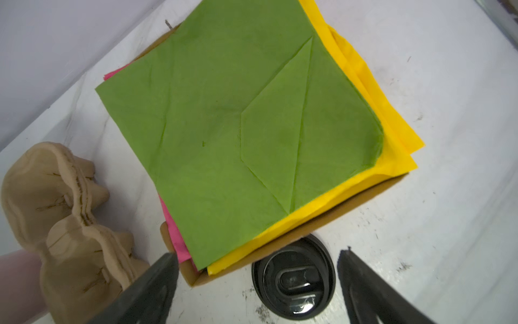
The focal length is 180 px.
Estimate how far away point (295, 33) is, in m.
0.156
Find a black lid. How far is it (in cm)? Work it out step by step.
Position in the image: (294, 276)
Edges: (261, 301), (332, 264)
Span in pixels = √((332 − 261)² + (301 − 264)²) = 80 px
True span ≈ 8.2 cm
Depth = focal length × true span / span in pixels = 180 × 8.2 / 80 = 18.4 cm
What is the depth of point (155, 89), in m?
0.177
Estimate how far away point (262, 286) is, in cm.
19.2
